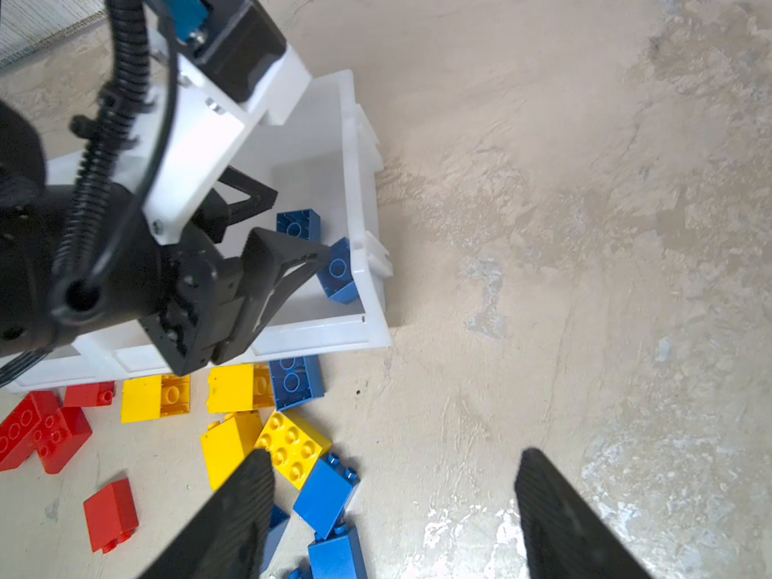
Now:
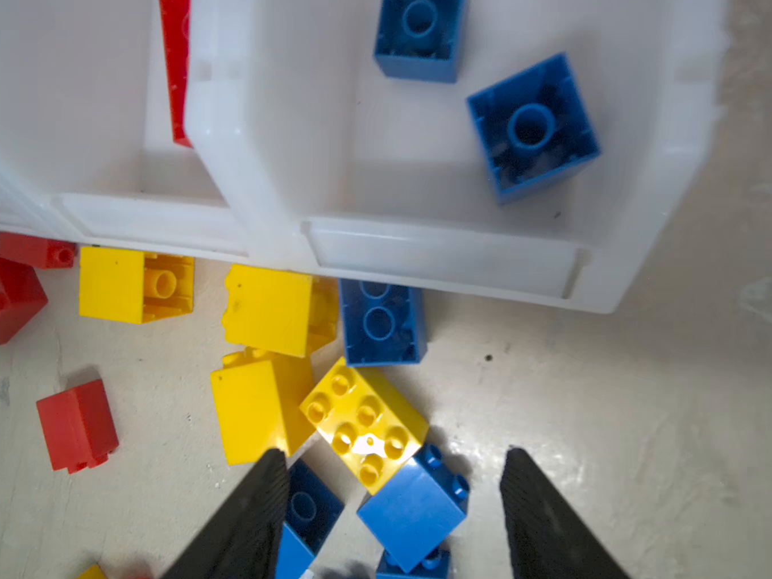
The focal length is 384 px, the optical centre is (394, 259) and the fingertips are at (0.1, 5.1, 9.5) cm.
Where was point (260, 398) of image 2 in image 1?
[230, 445]
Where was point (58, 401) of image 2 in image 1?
[99, 496]
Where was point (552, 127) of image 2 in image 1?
[346, 267]
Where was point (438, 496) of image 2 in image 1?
[338, 481]
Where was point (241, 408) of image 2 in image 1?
[219, 454]
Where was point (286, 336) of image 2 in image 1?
[241, 401]
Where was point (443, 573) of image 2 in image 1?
[347, 534]
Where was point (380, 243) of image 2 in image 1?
[281, 336]
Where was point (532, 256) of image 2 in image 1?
[348, 325]
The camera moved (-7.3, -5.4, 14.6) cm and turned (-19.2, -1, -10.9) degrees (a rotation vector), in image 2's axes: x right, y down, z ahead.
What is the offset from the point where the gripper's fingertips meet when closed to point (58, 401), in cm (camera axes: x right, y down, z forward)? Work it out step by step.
In image 1: (99, 496)
Lens distortion: small, but non-square pixels can throw off triangulation
Estimated depth: about 21.6 cm
Right of the camera: about -19.0 cm
Down from the camera: about 7.5 cm
From the fingertips = (right, down, depth) - fingertips = (-19.0, 7.5, 21.6) - (0.1, 5.1, 9.5) = (-19.1, 2.4, 12.1) cm
Between the fingers? no
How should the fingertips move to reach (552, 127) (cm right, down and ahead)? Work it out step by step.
In image 1: (346, 267)
Lens distortion: small
Corrected for the turn = (346, 267) rotated by (19.2, 1, 10.9) degrees = (362, 126)
Disparity in x = 362 - 552 = -190 px
Pixels from centre = 362 - 394 = -32 px
Depth = (focal length * move right - pixels from centre * move ahead) / disparity = (384 * (-7.3) - (-32) * 14.6) / (-190) = (-2803.2 - (-467.2)) / (-190) = -2336 / (-190) = 12.3 cm
Right of the camera: about 5.1 cm
Down from the camera: about -3.9 cm
From the fingertips = (right, down, depth) - fingertips = (5.1, -3.9, 12.3) - (0.1, 5.1, 9.5) = (5.0, -9.0, 2.8) cm
Between the fingers? no
